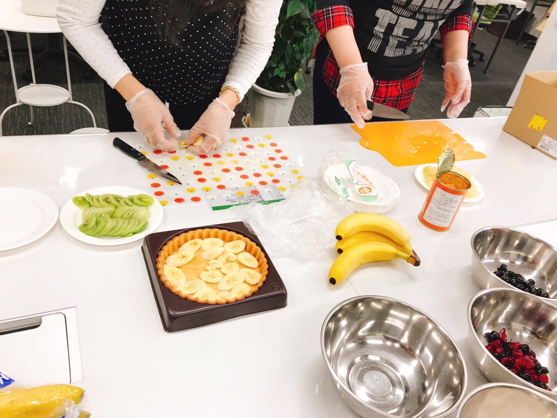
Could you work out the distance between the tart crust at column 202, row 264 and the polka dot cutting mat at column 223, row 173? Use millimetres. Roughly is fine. around 309 millimeters
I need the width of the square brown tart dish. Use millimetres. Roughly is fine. around 205 millimeters
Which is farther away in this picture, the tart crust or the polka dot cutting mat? the polka dot cutting mat
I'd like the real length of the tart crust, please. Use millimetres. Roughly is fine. around 178 millimeters
